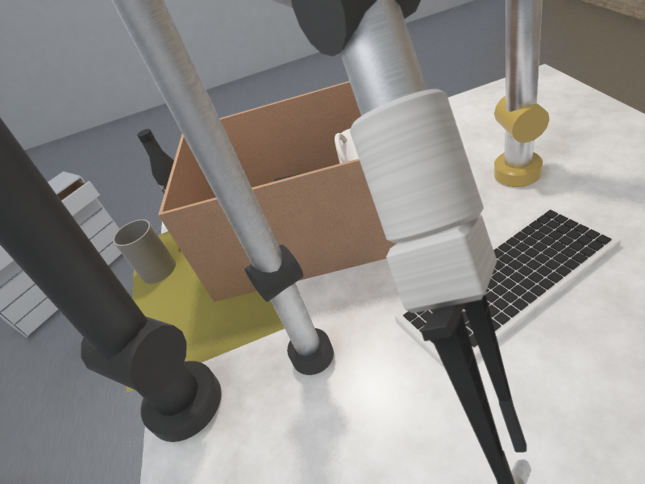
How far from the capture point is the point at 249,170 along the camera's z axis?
0.998 metres

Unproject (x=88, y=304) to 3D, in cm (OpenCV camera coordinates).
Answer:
(-26.0, 6.9, 48.7)

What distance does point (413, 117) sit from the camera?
22.4 cm

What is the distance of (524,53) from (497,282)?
372 millimetres

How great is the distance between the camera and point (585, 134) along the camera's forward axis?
936 millimetres

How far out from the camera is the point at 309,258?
79.3cm

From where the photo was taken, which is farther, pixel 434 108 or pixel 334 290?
pixel 334 290

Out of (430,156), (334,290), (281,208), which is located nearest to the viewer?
(430,156)

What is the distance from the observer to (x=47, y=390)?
66.83 inches

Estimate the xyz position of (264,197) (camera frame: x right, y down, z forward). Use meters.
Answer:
(-0.093, -0.071, 0.696)

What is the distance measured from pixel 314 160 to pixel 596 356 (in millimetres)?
657

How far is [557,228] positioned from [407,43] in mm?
623

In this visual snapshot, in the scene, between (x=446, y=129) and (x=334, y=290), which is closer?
(x=446, y=129)

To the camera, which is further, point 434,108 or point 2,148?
point 2,148

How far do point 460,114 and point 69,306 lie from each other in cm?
98.0

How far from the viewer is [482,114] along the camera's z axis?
3.587ft

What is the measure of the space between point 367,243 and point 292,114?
0.335 m

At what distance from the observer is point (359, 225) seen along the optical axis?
0.754 m

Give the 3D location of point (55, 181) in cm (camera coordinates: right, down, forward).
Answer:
(-123.0, -27.6, 201.7)

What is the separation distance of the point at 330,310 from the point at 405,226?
0.538 metres

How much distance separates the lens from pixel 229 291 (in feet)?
2.713

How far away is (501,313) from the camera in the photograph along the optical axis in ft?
2.138

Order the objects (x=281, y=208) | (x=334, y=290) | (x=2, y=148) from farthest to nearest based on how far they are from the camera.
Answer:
1. (x=334, y=290)
2. (x=281, y=208)
3. (x=2, y=148)
